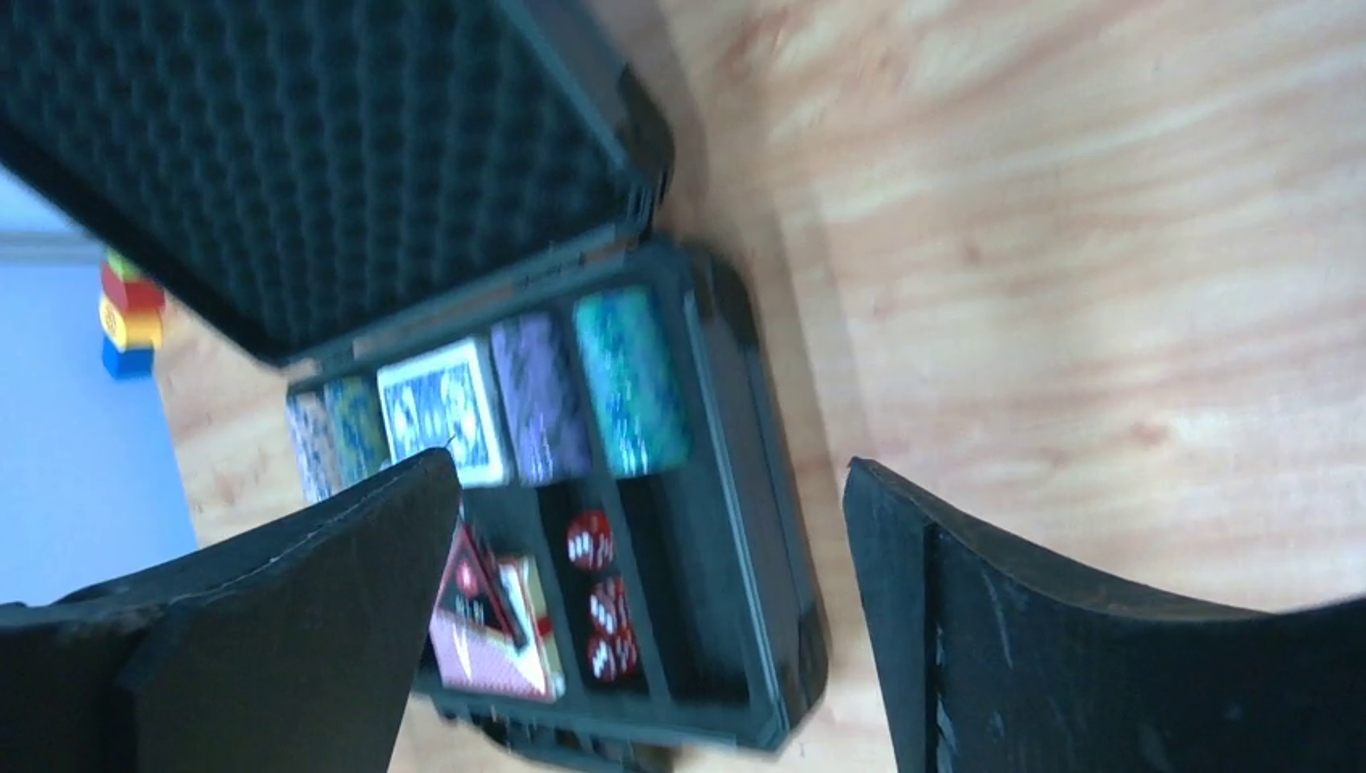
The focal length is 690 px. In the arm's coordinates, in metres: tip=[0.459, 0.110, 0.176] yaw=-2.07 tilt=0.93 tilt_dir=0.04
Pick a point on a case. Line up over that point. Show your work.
Case: at (372, 169)
Going straight down, the gripper lands at: (888, 386)
Error right in the image ≈ -0.207 m
Error up in the image ≈ 0.095 m
Image right, in the arm's axes = (cos(yaw), sin(yaw)) = (cos(-2.07), sin(-2.07)) = (-0.479, -0.878)
Image up, in the arm's axes = (-sin(yaw), cos(yaw)) = (0.878, -0.479)
Move = error right × image right + error up × image up = -0.207 × (-0.479, -0.878) + 0.095 × (0.878, -0.479) = (0.183, 0.136) m
Target = tip + move = (0.459, 0.110) + (0.183, 0.136) = (0.642, 0.246) m
Length of the move = √(0.183² + 0.136²) = 0.228 m
Lined up before moving (within 0.02 m)? 0.228 ≥ 0.02, so no
